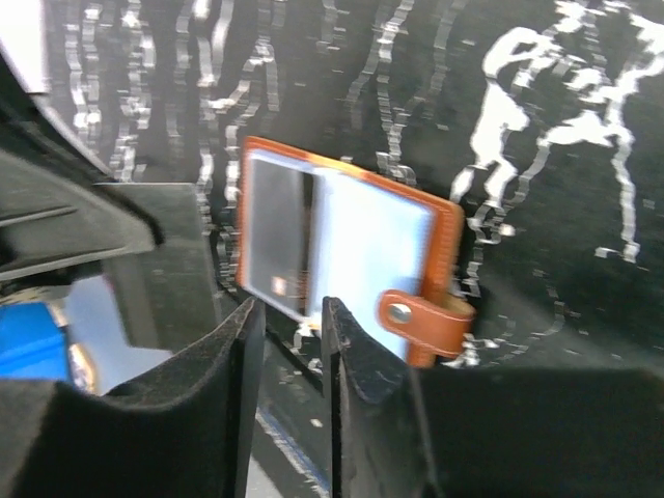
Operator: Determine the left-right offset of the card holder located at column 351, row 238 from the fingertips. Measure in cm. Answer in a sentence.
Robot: The TCP must translate sideways to align with the card holder located at column 351, row 238, by 2.7 centimeters right.
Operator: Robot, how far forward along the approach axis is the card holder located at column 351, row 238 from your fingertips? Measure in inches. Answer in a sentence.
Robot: Along the tool axis, the card holder located at column 351, row 238 sits beyond the tool tip by 2.7 inches.
